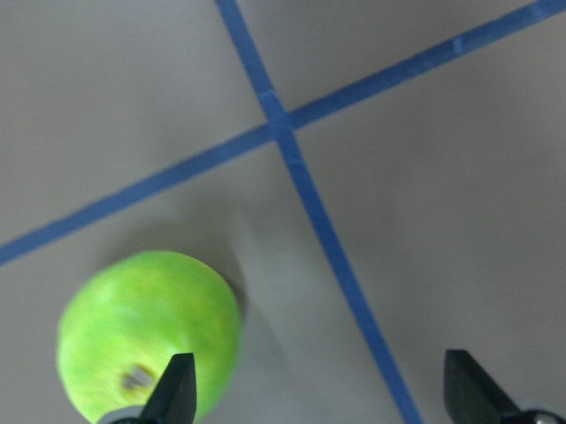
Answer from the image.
The straight-line distance between the gripper tips and the blue tape grid located at column 281, row 124 is 119 mm.
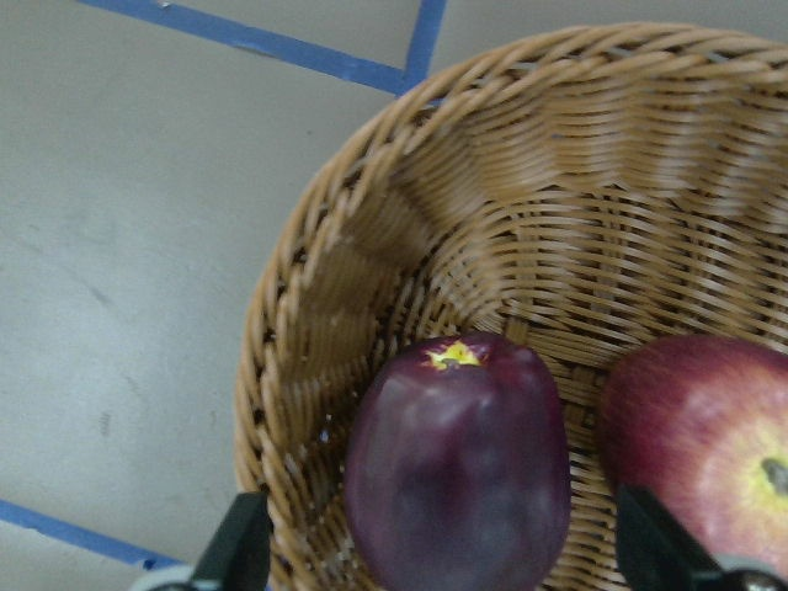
The straight-line distance between the gripper tips and the blue tape grid located at column 351, row 68 is 169 mm.
